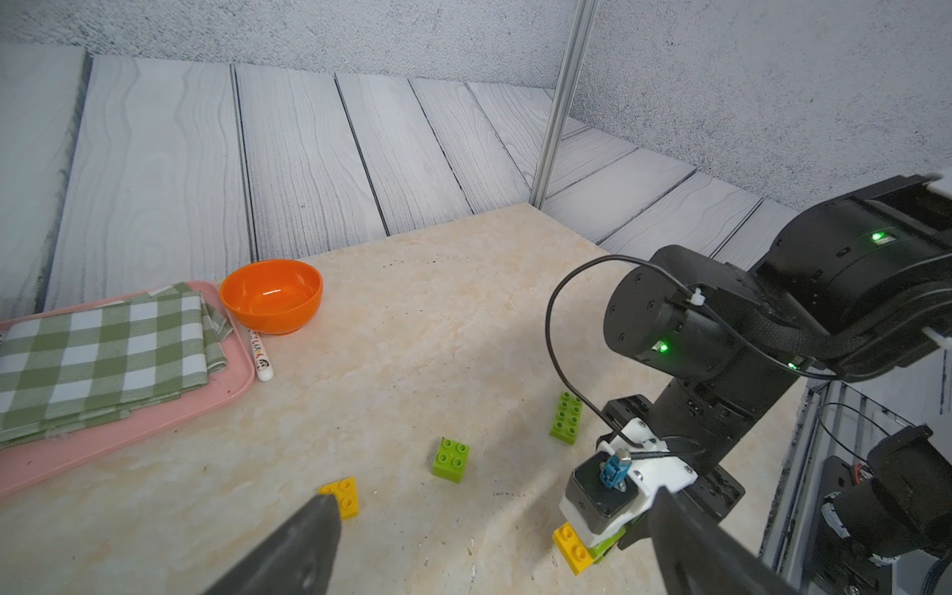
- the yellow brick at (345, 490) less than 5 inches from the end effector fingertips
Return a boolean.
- False
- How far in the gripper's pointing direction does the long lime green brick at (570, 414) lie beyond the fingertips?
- Approximately 26 centimetres
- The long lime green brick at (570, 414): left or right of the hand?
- Right
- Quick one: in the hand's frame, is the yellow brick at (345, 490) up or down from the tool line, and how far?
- Down: 19 centimetres
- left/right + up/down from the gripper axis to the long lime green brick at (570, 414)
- Right: 10 centimetres / down: 20 centimetres
